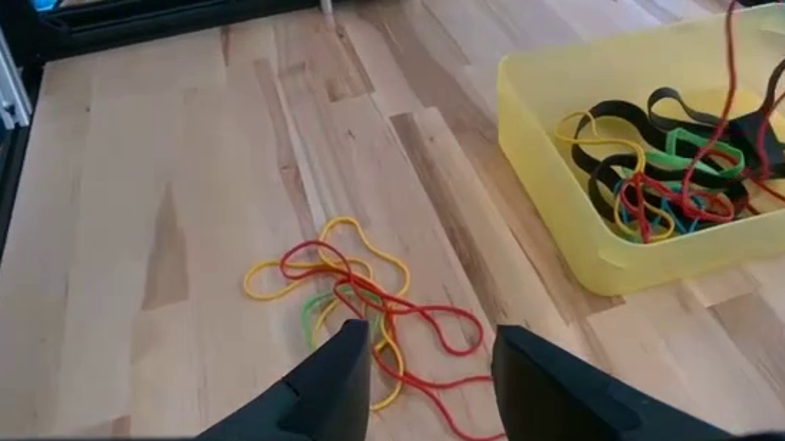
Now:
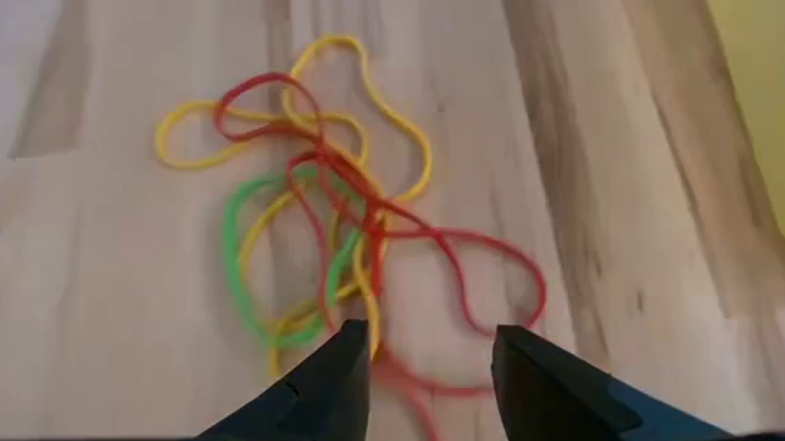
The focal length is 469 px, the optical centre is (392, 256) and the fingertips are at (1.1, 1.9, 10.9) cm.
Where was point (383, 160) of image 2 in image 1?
[382, 277]
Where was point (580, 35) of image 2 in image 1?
[467, 203]
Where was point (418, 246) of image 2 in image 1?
[412, 317]
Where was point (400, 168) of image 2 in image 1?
[393, 280]
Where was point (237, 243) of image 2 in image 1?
[310, 333]
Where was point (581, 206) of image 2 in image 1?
[488, 285]
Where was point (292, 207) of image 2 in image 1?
[338, 309]
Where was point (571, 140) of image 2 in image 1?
[476, 253]
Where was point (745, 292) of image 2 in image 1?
[571, 311]
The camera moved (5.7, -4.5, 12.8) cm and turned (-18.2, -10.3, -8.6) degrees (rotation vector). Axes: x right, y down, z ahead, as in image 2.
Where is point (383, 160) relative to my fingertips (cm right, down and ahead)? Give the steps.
Same point in image 1: (382, 277)
Lens distortion: small
Corrected for the turn = (382, 277) rotated by (18.2, 10.3, 8.6) degrees = (477, 129)
Shift in x = 477 - 383 = 94 px
Pixels from centre = 477 - 392 = 85 px
Depth = (focal length × move right - pixels from centre × move ahead) / shift = (469 × 5.7 - 85 × 12.8) / 94 = (2673.3 - 1088) / 94 = 1585.3 / 94 = 16.9 cm
Right of the camera = (x - centre x) × depth / focal length = (383 - 392) × 16.9 / 469 = -0.3 cm
Down from the camera = (y - centre y) × depth / focal length = (160 - 256) × 16.9 / 469 = -3.5 cm
From the fingertips = (right, down, depth) - fingertips = (-0.3, -3.5, 16.9) - (1.1, 1.9, 10.9) = (-1.4, -5.4, 6.0) cm
Would the fingertips close on that exact spot? no
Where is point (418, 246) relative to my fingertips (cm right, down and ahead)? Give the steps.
Same point in image 1: (412, 317)
Lens distortion: small
Corrected for the turn = (412, 317) rotated by (18.2, 10.3, 8.6) degrees = (501, 175)
Shift in x = 501 - 418 = 83 px
Pixels from centre = 501 - 392 = 109 px
Depth = (focal length × move right - pixels from centre × move ahead) / shift = (469 × 5.7 - 109 × 12.8) / 83 = (2673.3 - 1395.2) / 83 = 1278.1 / 83 = 15.4 cm
Right of the camera = (x - centre x) × depth / focal length = (418 - 392) × 15.4 / 469 = 0.9 cm
Down from the camera = (y - centre y) × depth / focal length = (246 - 256) × 15.4 / 469 = -0.3 cm
From the fingertips = (right, down, depth) - fingertips = (0.9, -0.3, 15.4) - (1.1, 1.9, 10.9) = (-0.2, -2.2, 4.5) cm
Would the fingertips close on that exact spot? no
